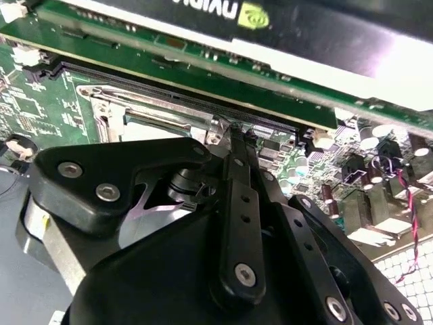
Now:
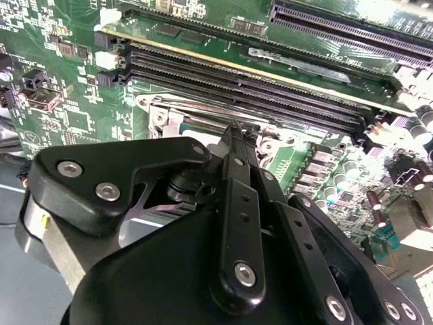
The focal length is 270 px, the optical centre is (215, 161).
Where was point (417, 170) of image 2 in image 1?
[364, 172]
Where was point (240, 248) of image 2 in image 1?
on the gripper
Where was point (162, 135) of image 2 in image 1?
[109, 125]
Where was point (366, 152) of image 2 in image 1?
[307, 155]
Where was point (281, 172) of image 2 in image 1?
hidden
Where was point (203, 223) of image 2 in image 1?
on the gripper
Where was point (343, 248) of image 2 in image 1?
on the gripper
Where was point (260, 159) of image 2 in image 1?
hidden
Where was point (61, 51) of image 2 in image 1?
out of view
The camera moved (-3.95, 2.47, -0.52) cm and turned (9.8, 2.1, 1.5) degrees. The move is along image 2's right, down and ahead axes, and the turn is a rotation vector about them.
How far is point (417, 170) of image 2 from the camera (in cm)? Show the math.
In image 1: (364, 172)
Lens distortion: small
With the camera's turn undone = (364, 172) rotated by (-9.8, -2.1, -1.5) degrees = (355, 215)
Shift in x = 355 - 417 = -62 px
Pixels from centre = 355 - 215 = 140 px
Depth = (focal length × move right - pixels from centre × move ahead) / shift = (270 × (-3.95) - 140 × (-0.52)) / (-62) = (-1066.5 - (-72.8)) / (-62) = -993.7 / (-62) = 16.0 cm
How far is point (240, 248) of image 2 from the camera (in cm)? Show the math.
In image 1: it moves with the camera, so can't triangulate
Depth by eye ≈ 6.9 cm
